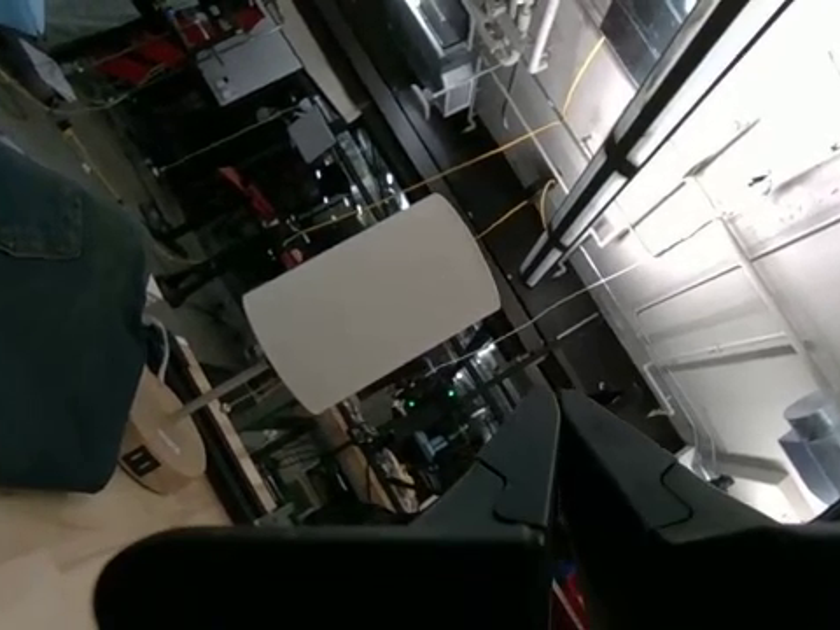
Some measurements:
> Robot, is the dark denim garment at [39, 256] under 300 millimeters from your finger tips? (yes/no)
No
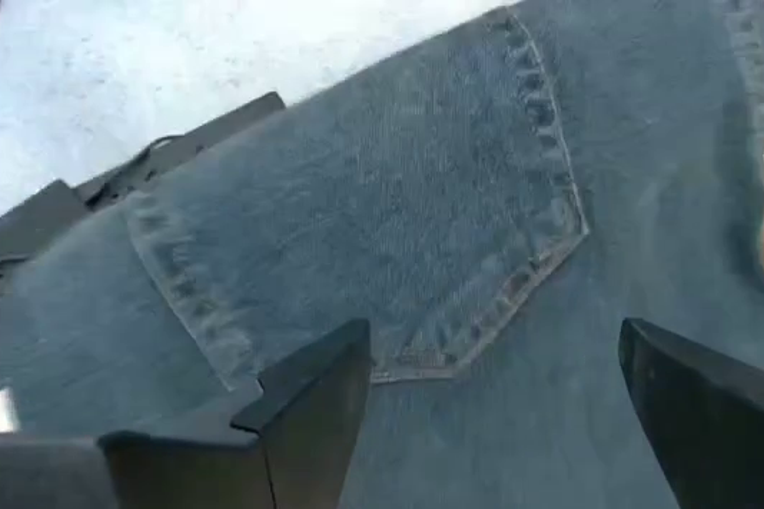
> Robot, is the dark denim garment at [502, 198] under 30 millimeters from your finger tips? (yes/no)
No
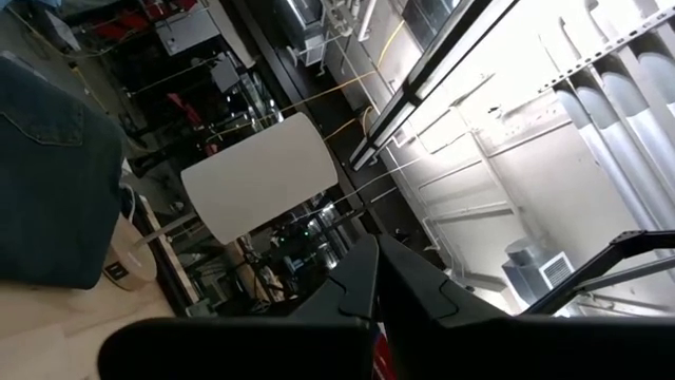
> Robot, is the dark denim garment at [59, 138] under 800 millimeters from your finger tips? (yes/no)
Yes
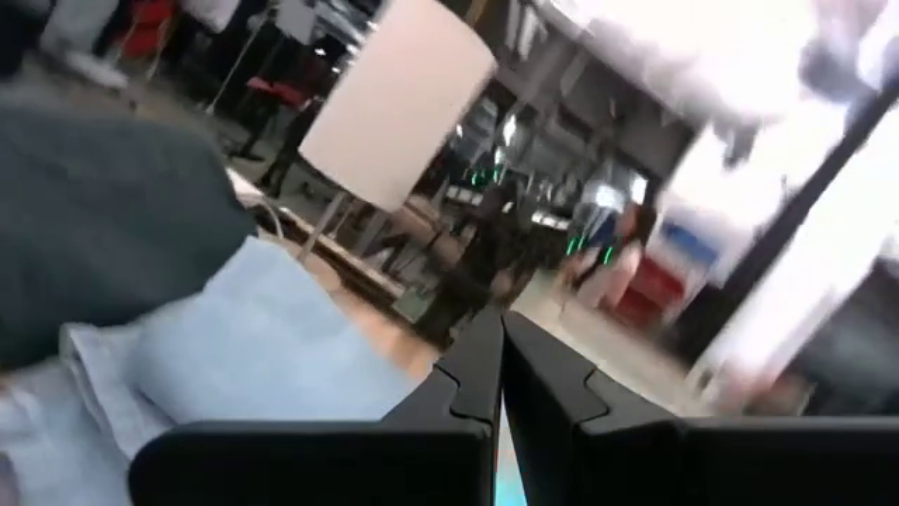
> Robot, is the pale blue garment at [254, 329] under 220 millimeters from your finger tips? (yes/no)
No
